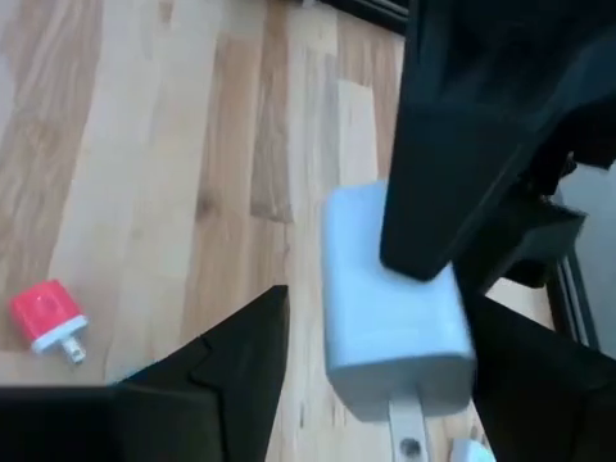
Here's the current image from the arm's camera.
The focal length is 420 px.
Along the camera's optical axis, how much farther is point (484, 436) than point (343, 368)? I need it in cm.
28.2 centimetres
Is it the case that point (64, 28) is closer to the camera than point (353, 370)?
no
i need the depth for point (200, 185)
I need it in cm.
34.9 centimetres
